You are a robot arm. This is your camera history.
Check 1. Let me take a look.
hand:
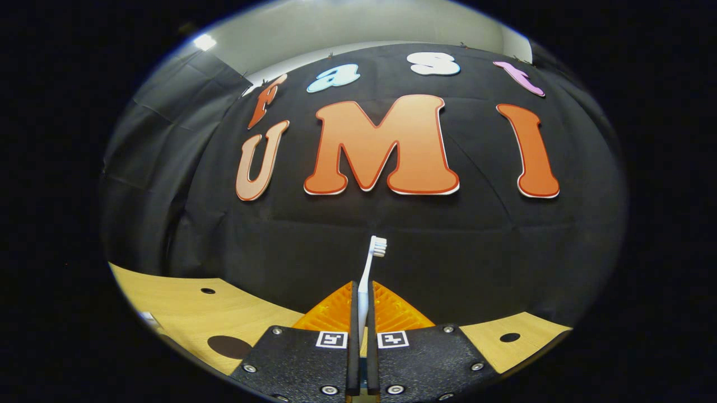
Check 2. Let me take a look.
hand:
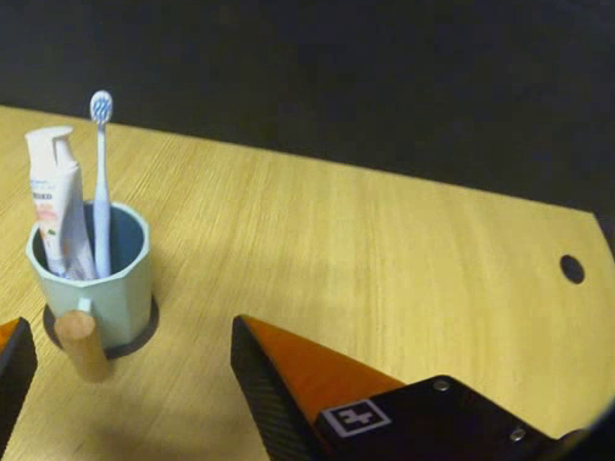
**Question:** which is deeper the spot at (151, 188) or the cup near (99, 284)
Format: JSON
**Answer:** {"result": "spot at (151, 188)"}

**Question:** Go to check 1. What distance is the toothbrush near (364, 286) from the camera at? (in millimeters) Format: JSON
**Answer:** {"result_mm": 133}

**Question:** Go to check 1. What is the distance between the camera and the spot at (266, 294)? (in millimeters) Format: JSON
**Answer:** {"result_mm": 445}

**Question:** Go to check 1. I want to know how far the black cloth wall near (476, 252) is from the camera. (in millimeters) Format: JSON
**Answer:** {"result_mm": 301}

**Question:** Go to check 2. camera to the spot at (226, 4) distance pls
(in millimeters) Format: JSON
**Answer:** {"result_mm": 327}

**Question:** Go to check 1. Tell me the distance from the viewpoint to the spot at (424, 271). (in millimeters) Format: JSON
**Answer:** {"result_mm": 331}

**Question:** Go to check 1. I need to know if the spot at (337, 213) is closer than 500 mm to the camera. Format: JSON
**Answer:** {"result": true}

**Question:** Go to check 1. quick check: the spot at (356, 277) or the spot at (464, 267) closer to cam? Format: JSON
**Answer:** {"result": "spot at (464, 267)"}

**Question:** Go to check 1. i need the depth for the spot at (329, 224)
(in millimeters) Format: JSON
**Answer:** {"result_mm": 410}

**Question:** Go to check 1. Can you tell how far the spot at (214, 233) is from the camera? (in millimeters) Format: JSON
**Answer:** {"result_mm": 511}

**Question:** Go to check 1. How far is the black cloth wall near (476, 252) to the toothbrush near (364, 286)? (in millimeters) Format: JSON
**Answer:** {"result_mm": 293}

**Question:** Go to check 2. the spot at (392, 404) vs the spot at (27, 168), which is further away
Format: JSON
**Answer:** {"result": "spot at (27, 168)"}

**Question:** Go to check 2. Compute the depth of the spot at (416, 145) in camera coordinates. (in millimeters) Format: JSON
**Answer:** {"result_mm": 463}

